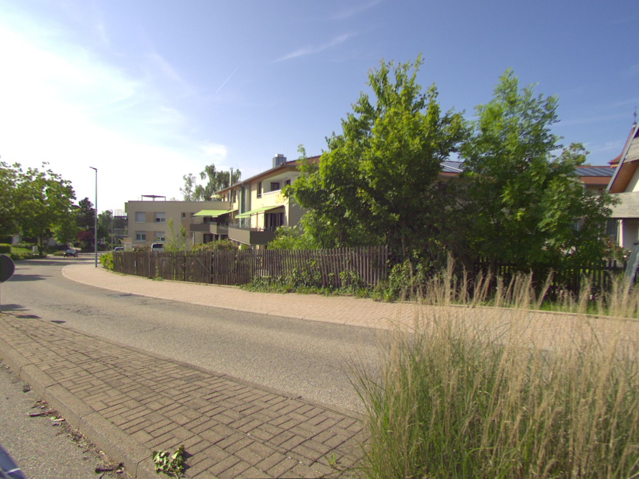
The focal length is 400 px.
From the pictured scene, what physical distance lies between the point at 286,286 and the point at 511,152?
659cm

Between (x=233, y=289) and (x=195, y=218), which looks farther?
(x=195, y=218)

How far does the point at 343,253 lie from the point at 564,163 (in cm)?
538

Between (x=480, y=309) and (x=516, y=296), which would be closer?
(x=480, y=309)

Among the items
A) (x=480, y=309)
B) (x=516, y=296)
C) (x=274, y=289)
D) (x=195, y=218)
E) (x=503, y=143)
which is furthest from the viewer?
(x=195, y=218)

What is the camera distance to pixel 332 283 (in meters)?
10.8

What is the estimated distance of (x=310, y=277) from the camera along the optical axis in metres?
11.2

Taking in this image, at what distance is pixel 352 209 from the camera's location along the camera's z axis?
31.9ft

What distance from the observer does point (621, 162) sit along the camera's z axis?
2747cm

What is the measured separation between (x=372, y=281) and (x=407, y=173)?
2.68 meters

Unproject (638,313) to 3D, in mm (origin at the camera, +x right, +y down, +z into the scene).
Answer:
(5252, 1196, 6908)

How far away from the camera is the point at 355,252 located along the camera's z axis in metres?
10.2

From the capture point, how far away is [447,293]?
9.40 m

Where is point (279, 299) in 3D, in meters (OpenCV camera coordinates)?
(-1.05, 1.51, 10.33)

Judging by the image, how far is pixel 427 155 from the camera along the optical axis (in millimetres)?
8562

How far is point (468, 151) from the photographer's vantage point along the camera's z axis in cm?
883

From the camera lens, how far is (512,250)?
348 inches

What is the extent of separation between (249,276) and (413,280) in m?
5.80

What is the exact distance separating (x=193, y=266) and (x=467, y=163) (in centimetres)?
1058

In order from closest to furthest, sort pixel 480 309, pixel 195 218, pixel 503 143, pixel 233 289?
pixel 480 309, pixel 503 143, pixel 233 289, pixel 195 218

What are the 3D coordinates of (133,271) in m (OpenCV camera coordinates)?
(-9.53, 1.58, 19.90)

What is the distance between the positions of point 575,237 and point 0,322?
10.9m

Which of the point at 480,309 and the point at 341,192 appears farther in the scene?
the point at 341,192
